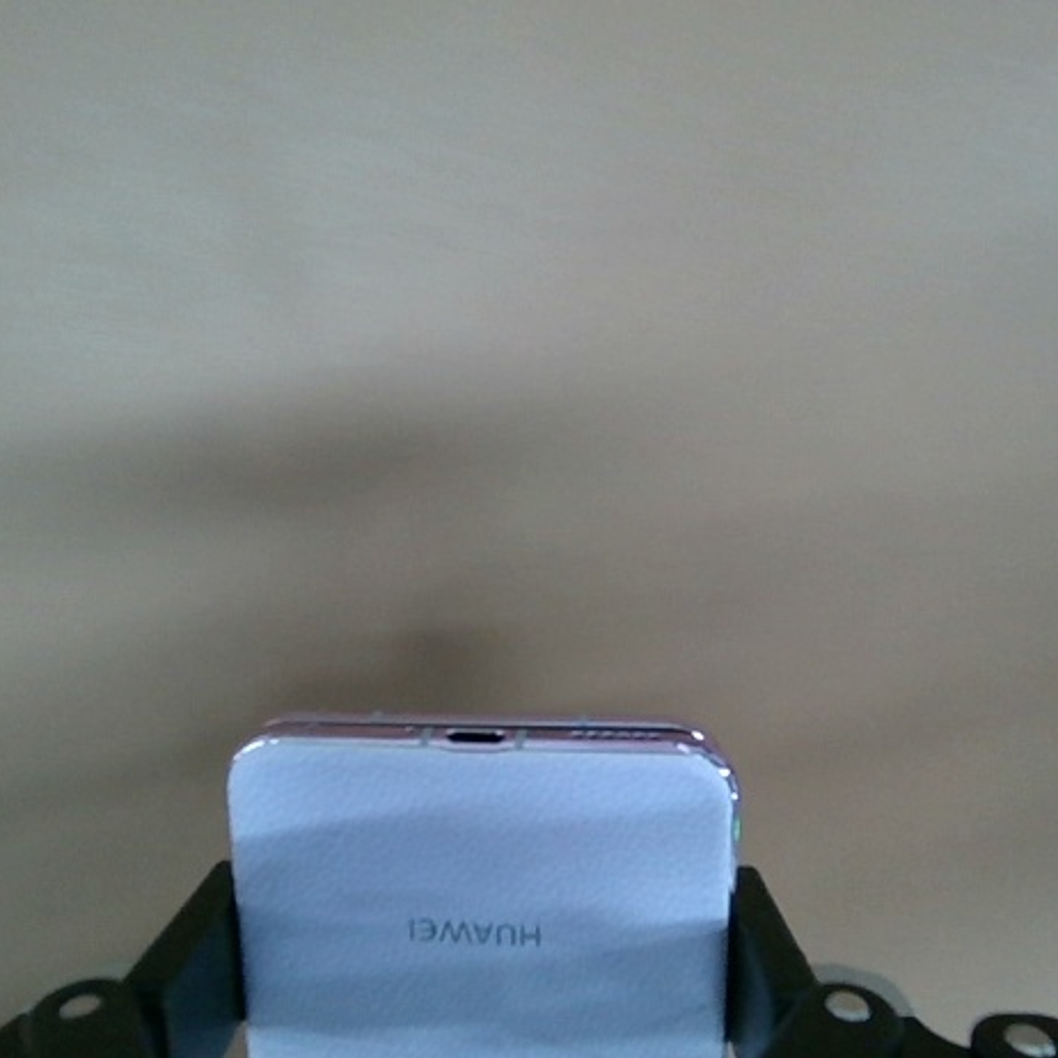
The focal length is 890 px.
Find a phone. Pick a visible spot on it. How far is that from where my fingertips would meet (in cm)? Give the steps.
Where the fingertips would meet: pixel (487, 895), depth: about 16.4 cm
Phone: pixel (482, 903), depth: about 12.9 cm
Forward = object depth - fingertip depth = 12.9 - 16.4 = -3.5 cm
Right of the fingertips: about 0.1 cm
Down from the fingertips: about -1.2 cm
Total distance = sqrt(forward^2 + right^2 + down^2) = sqrt((-3.5)^2 + 0.1^2 + (-1.2)^2) = 3.7 cm
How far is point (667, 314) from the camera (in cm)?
25.1
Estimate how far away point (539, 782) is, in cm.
12.6
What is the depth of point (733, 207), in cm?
24.8
